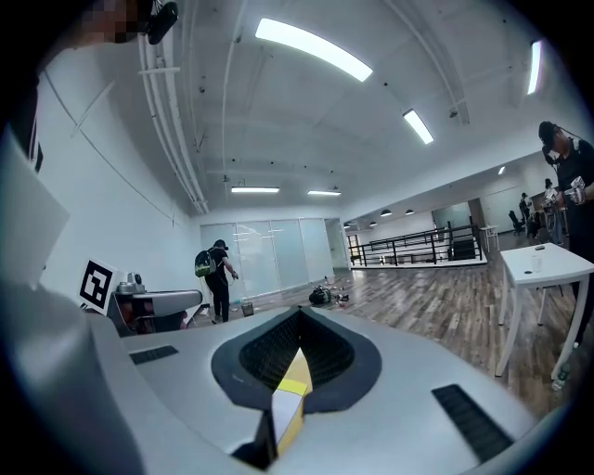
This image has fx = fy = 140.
From the viewpoint of this photo, the spot at (326, 210) is 5.6 metres away.
The distance between the lens and the spot at (264, 112) is 2.1 metres.
In the comparison between the spot at (401, 306) and the spot at (406, 219), the closer to the camera is the spot at (401, 306).
